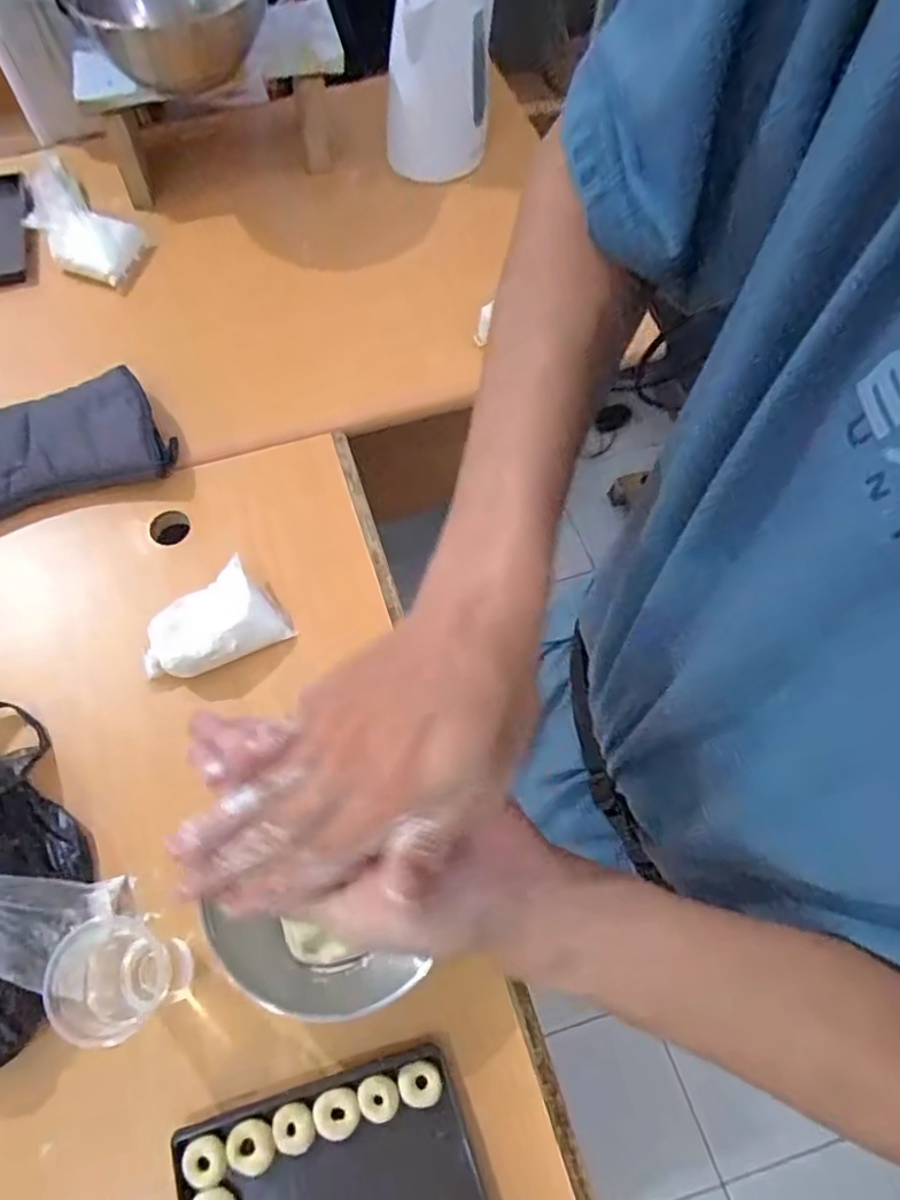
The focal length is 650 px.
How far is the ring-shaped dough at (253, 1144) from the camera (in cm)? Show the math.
Endpoints: (250, 1117), (250, 1178)
True span: about 5.2 cm
Span in the image = 1178 - 1117 = 61 px
Distance from the camera = focal length * true span / span in the image = 650 * 5.2 / 61 = 55.4 cm
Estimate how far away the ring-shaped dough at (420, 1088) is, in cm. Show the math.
Endpoints: (420, 1060), (420, 1110)
True span: about 4.3 cm
Span in the image = 1110 - 1060 = 50 px
Distance from the camera = focal length * true span / span in the image = 650 * 4.3 / 50 = 55.9 cm
